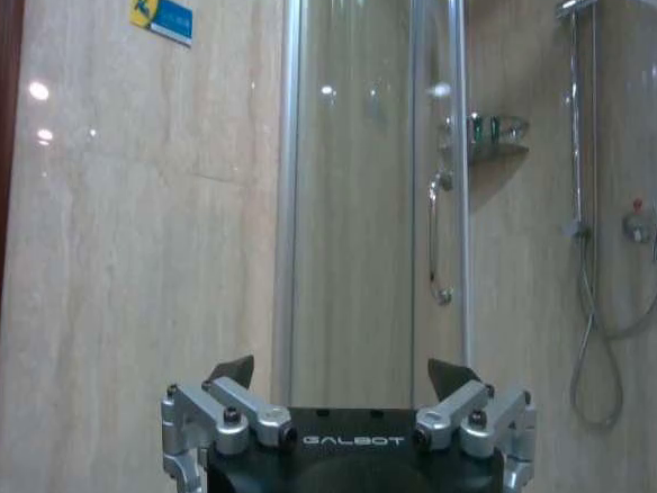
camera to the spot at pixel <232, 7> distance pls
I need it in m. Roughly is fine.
It's 0.83m away.

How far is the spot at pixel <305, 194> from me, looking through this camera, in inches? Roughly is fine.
34in, roughly.

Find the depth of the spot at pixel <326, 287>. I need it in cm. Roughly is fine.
The camera is 78cm from the spot at pixel <326, 287>.

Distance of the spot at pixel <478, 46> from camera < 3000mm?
yes

